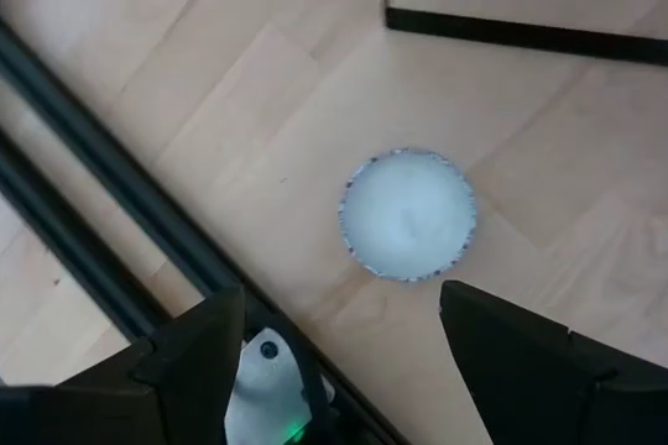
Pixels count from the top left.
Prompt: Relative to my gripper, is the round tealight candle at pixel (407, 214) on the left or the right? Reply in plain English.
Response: Aligning the TCP with the round tealight candle at pixel (407, 214) requires a shift to the right.

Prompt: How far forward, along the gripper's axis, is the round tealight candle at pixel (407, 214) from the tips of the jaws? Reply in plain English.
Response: The round tealight candle at pixel (407, 214) lies ahead of the gripper tips, along the gripper axis, by 7.0 cm.

